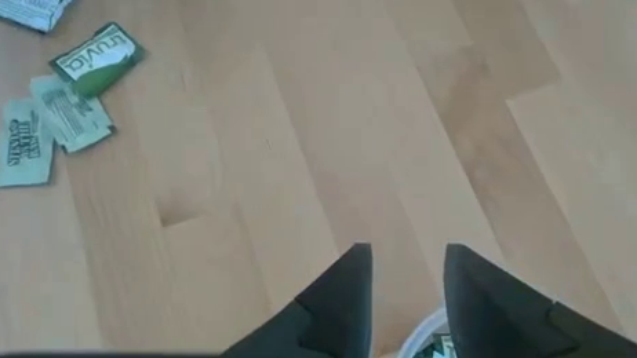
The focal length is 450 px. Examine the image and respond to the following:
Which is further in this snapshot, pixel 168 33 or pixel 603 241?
pixel 168 33

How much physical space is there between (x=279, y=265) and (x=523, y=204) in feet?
0.506

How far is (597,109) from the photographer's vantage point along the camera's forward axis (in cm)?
28.9

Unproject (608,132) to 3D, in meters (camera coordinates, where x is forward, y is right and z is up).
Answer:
(0.283, 0.194, 0.031)

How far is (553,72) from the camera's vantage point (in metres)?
0.301

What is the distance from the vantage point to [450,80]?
0.989 feet

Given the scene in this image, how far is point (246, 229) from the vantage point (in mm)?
271

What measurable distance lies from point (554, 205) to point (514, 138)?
1.99 inches

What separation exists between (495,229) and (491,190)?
0.082ft

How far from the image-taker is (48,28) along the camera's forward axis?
0.323 meters

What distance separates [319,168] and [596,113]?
19.1 cm

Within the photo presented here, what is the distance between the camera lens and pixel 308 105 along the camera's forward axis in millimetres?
299

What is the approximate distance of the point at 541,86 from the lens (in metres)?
0.297

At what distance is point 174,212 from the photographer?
0.905 feet

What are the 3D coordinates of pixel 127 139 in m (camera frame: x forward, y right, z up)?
(0.295, -0.119, 0.024)

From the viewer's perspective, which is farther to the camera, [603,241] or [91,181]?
[91,181]

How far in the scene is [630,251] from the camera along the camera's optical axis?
25.4 centimetres

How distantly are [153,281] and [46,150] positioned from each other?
109 millimetres

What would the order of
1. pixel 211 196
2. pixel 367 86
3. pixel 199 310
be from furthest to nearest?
pixel 367 86 → pixel 211 196 → pixel 199 310

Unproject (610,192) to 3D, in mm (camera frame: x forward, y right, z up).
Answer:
(268, 186, -8)

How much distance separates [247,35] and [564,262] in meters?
0.256

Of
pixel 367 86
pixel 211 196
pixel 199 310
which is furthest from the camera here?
pixel 367 86
